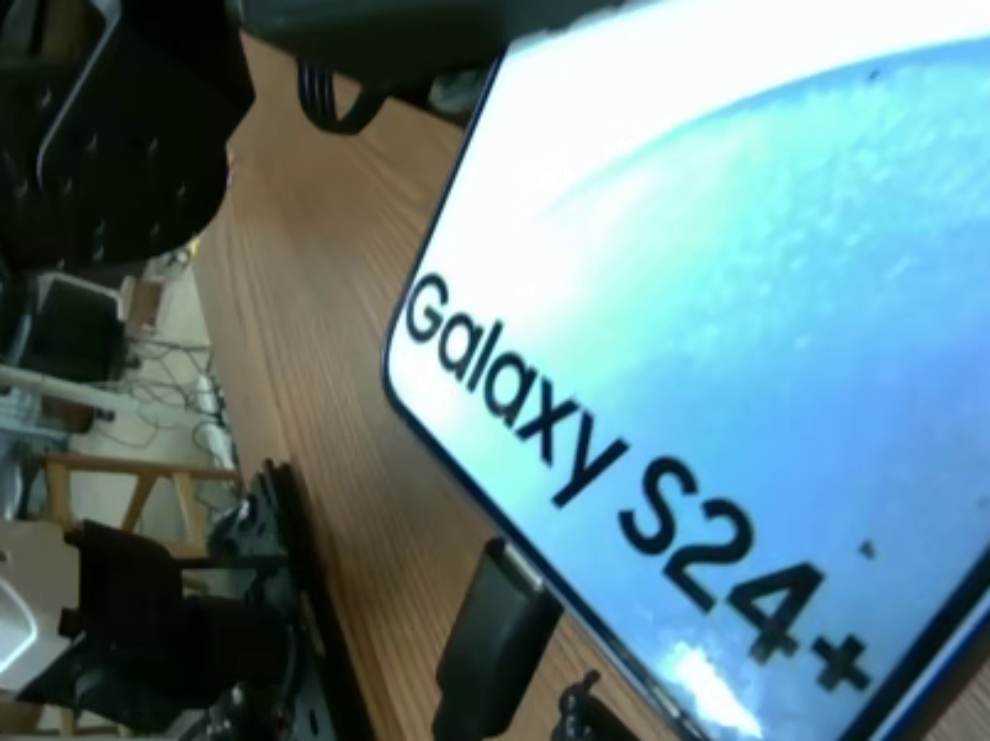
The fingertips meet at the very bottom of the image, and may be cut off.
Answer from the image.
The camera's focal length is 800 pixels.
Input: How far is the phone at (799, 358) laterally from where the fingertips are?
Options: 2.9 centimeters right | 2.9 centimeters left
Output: 2.9 centimeters right
